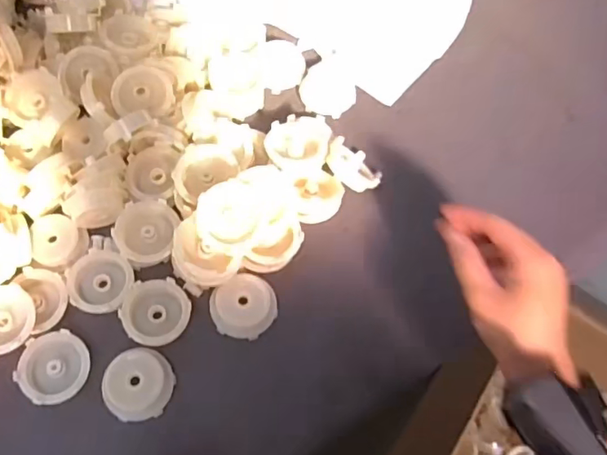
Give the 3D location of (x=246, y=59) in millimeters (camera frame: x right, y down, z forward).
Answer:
(-57, -168, 537)

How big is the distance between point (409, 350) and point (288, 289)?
0.112 meters

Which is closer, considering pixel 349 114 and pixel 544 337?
pixel 544 337

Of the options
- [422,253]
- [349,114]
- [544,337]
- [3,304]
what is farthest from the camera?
[349,114]

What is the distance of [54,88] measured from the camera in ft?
1.515

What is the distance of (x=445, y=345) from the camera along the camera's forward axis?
44.9 cm

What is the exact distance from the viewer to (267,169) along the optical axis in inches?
17.38

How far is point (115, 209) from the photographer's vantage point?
0.444 m

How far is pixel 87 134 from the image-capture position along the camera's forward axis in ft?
1.556

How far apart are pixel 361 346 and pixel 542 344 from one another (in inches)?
5.52

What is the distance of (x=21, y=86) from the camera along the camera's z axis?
0.465 m

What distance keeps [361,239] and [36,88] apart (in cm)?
32.4

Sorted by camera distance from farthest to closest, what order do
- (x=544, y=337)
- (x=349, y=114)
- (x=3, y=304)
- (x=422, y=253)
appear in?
(x=349, y=114)
(x=422, y=253)
(x=3, y=304)
(x=544, y=337)

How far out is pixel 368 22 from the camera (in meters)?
0.573

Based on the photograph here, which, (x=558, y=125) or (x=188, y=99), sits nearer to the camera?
(x=188, y=99)

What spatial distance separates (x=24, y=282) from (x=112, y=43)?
0.766ft

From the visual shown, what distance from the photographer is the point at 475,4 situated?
60.5 centimetres

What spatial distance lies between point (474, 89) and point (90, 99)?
373 millimetres

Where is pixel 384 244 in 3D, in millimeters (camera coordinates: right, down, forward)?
(69, 15, 473)

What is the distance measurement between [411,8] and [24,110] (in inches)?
15.67

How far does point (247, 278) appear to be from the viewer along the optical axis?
0.434 m

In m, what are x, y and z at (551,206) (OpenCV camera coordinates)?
(0.236, -0.019, 0.539)

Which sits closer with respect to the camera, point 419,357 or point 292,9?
point 419,357
